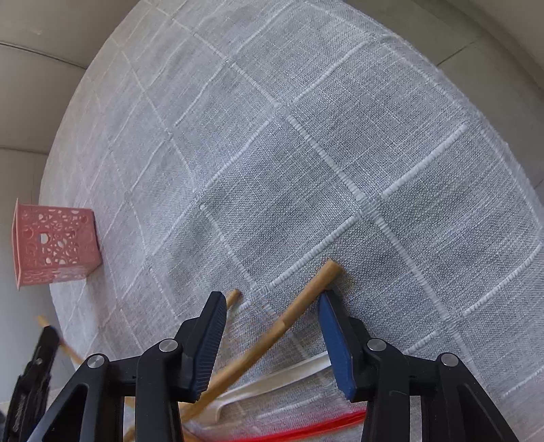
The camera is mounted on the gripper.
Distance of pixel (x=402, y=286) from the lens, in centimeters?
10 cm
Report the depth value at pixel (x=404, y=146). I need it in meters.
0.10 m
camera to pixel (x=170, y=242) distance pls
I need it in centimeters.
17 cm
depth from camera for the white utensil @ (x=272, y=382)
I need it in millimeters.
133 mm
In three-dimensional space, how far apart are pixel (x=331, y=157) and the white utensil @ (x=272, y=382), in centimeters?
13 cm
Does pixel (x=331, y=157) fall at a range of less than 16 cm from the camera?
yes
